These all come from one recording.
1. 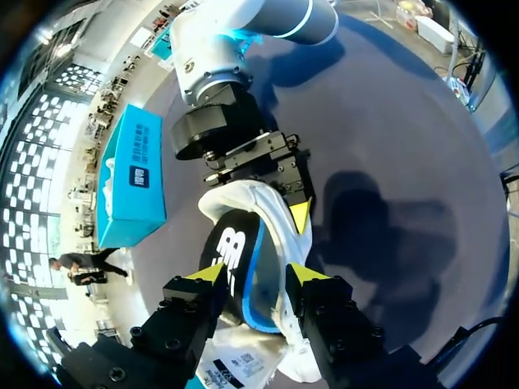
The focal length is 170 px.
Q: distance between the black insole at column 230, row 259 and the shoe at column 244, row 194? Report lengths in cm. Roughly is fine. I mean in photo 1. 5 centimetres
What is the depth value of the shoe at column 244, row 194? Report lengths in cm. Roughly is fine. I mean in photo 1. 15 centimetres
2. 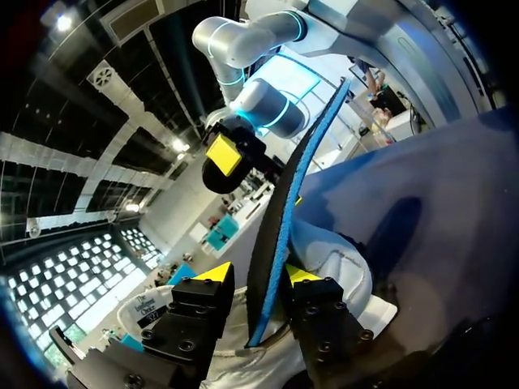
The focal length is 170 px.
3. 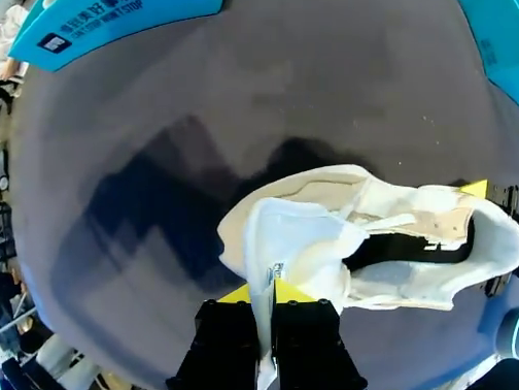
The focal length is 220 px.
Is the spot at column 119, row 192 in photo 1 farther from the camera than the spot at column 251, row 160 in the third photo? yes
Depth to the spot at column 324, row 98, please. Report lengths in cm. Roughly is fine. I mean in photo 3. 19 centimetres
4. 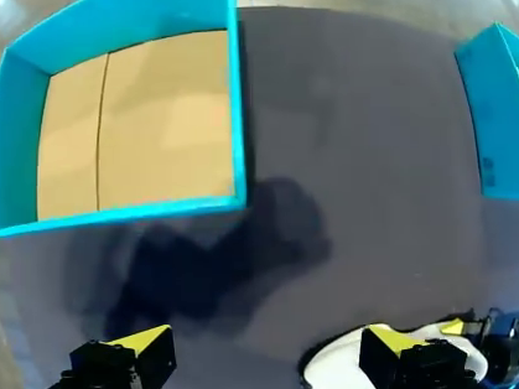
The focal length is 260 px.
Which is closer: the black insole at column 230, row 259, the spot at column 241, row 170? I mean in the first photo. the black insole at column 230, row 259
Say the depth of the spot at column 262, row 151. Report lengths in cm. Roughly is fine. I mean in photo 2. 26 centimetres
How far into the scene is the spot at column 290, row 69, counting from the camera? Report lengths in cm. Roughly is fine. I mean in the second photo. 163 centimetres
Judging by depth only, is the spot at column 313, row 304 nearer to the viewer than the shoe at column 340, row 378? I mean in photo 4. no
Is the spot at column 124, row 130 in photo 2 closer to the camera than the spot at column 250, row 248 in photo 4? no
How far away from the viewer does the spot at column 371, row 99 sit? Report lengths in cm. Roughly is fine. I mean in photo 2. 163 centimetres
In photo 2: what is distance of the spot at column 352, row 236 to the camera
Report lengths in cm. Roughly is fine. 22 centimetres
